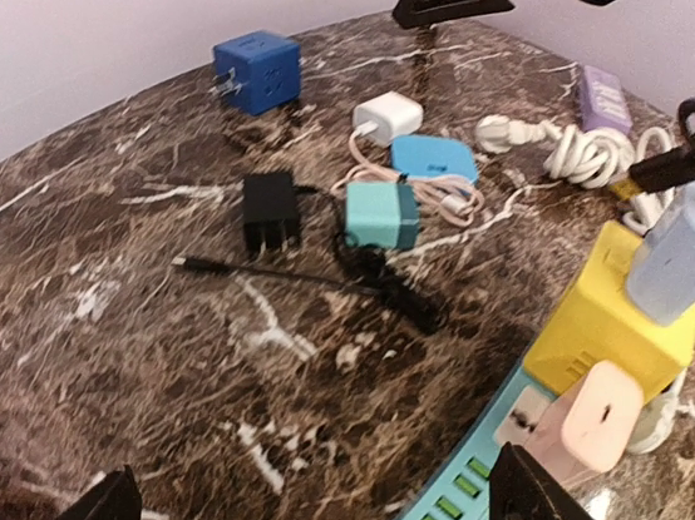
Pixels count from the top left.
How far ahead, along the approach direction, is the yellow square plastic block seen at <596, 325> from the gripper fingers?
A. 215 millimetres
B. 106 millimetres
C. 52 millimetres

C

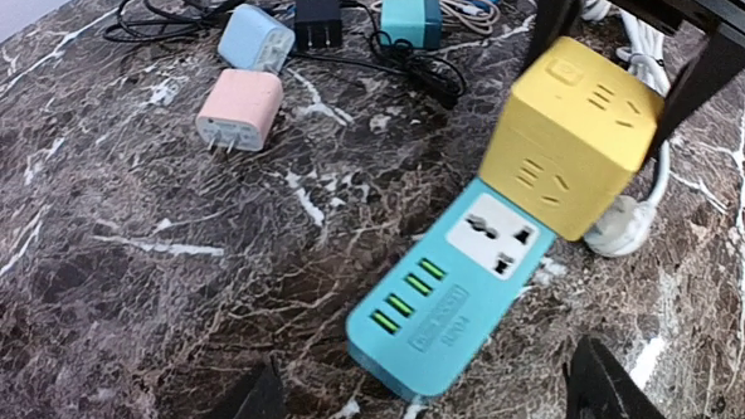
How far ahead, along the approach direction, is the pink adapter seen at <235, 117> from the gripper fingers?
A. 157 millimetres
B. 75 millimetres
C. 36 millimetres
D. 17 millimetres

A

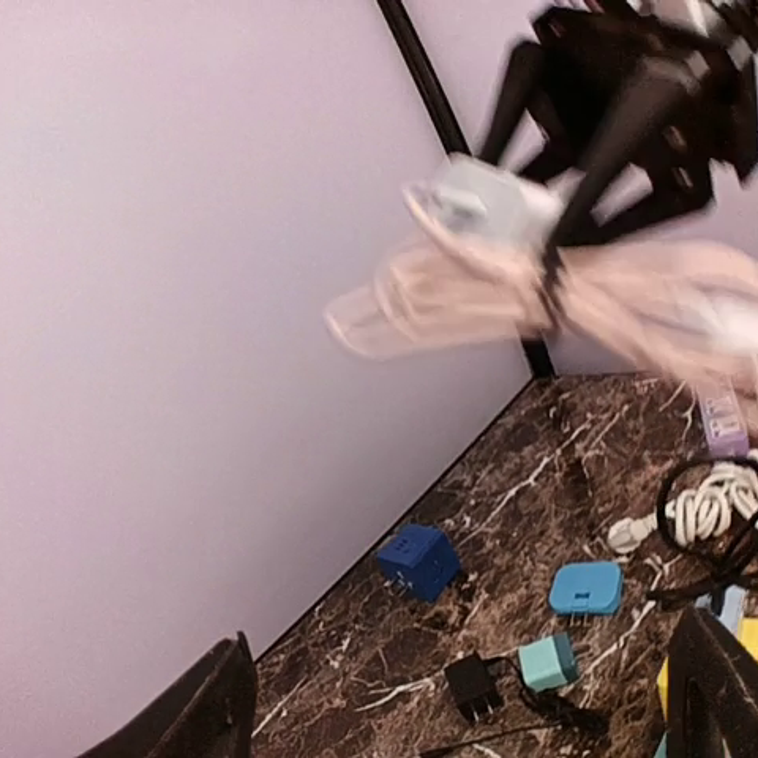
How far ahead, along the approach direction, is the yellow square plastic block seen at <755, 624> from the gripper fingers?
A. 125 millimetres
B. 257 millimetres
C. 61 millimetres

A

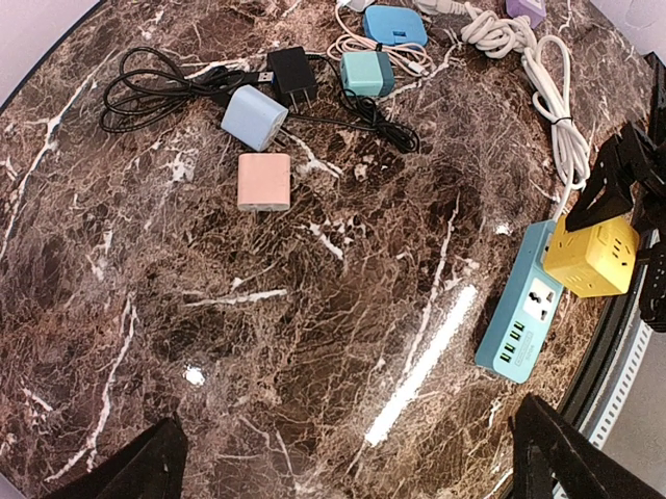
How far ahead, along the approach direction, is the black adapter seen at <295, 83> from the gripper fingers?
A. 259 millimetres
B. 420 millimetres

A

